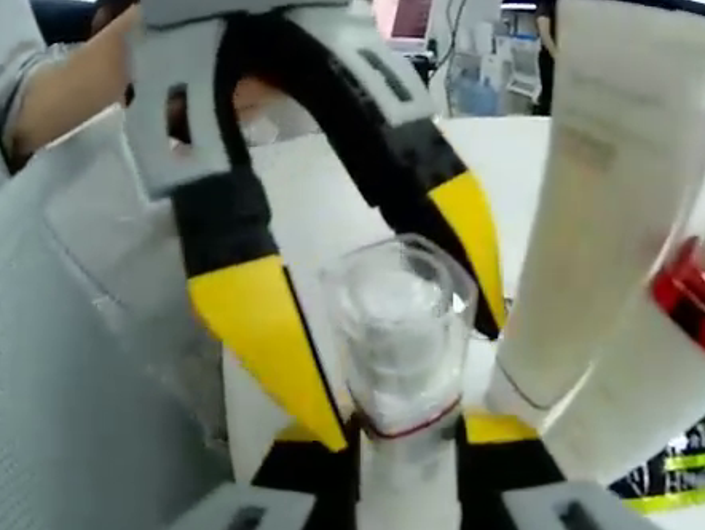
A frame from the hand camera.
- Farther one, point (570,198) or point (514,505)?
- Point (570,198).
- What is the Euclidean distance between point (495,313) and point (366,486)?
- About 4.2 inches.
- Quick one: depth of point (366,486)?
- About 5.3 inches.
